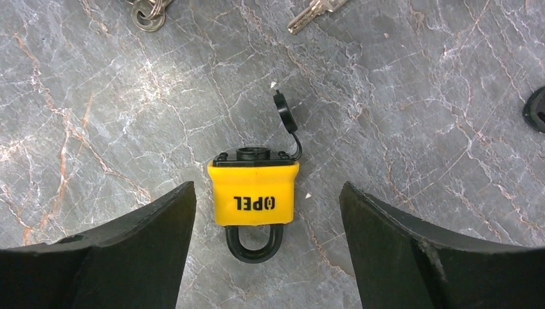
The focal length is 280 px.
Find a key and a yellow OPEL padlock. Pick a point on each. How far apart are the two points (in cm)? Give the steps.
Key: at (148, 16), depth ~ 16.7 cm
Yellow OPEL padlock: at (252, 174), depth ~ 14.5 cm
Gap across the image ~ 11.4 cm
Depth gap = 16.7 - 14.5 = 2.2 cm
Distance = sqrt(gap across the image**2 + depth gap**2) = sqrt(11.4**2 + 2.2**2) = 11.6 cm
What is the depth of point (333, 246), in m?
0.178
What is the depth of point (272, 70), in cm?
17.0
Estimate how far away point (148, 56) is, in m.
0.169
